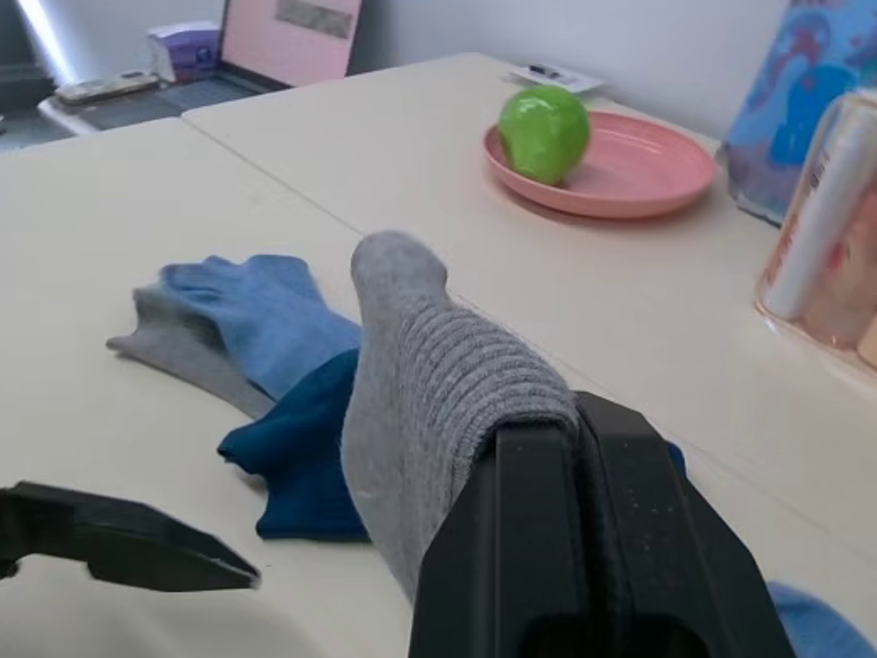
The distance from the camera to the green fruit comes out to 50.9 cm.
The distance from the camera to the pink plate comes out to 57.2 cm.
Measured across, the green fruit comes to 7.4 cm.
